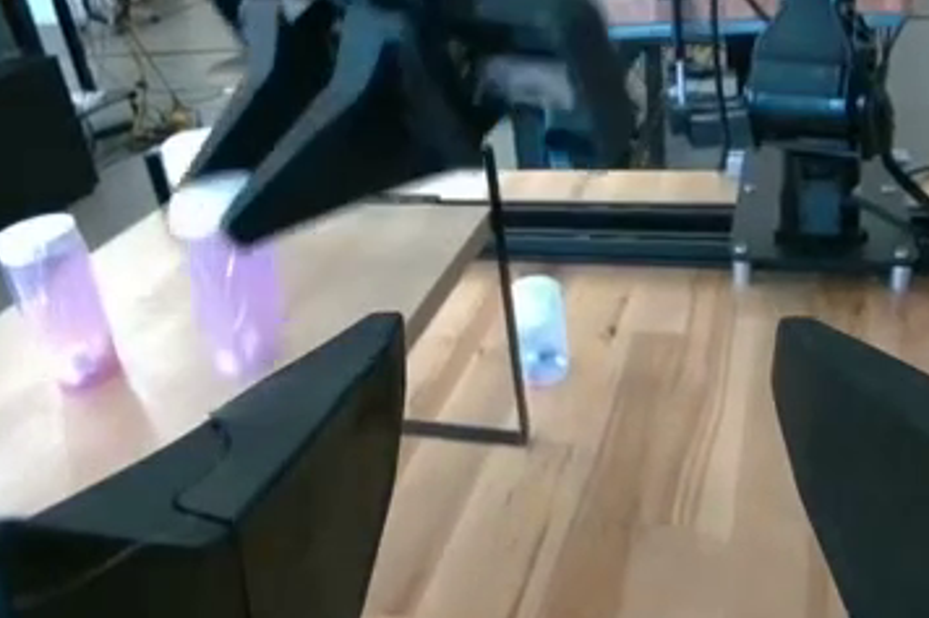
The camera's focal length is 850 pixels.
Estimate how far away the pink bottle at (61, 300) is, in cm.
31.7
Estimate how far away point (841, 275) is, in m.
0.599
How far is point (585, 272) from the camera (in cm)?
65.1
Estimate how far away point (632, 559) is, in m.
0.395
